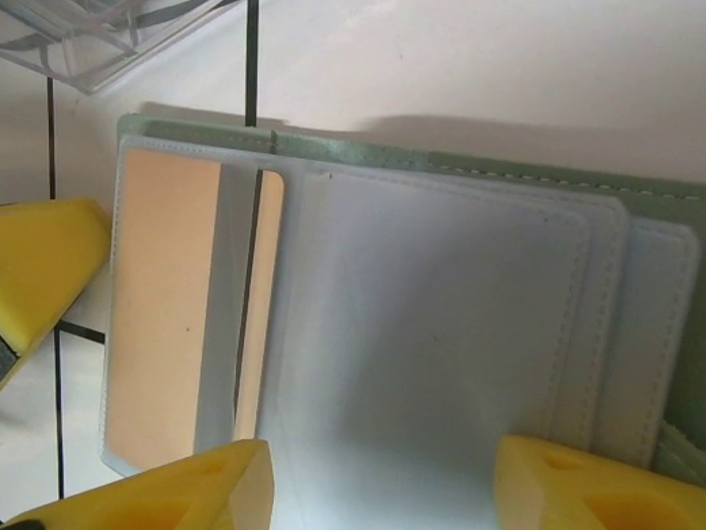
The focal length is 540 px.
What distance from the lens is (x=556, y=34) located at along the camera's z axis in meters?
0.089

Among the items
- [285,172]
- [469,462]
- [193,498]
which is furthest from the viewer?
[285,172]

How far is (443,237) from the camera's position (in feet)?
0.312

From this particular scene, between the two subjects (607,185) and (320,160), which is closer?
(607,185)

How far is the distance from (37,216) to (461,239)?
112mm

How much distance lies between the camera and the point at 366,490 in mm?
109

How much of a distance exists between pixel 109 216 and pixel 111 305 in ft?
0.108

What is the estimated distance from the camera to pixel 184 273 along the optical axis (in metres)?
0.133

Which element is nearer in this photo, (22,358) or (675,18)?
(675,18)

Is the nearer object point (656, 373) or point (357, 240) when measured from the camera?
point (656, 373)

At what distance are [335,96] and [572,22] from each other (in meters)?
0.050

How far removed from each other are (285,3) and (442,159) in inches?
2.19

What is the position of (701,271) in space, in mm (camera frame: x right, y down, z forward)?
(53, 1, 78)

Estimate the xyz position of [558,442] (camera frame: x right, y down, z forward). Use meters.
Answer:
(0.034, 0.029, 0.085)

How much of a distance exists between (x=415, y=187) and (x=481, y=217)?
0.014 meters

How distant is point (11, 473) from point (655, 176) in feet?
0.872

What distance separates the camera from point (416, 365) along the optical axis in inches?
3.94

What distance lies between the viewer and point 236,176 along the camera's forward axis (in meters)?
0.122

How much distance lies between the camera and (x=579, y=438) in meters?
0.084

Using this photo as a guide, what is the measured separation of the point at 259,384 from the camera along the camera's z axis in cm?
12.4

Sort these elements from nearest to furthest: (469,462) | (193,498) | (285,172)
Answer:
(193,498), (469,462), (285,172)

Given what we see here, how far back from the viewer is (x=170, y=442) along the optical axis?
0.467 ft

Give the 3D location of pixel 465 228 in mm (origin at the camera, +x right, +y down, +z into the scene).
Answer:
(20, -6, 93)
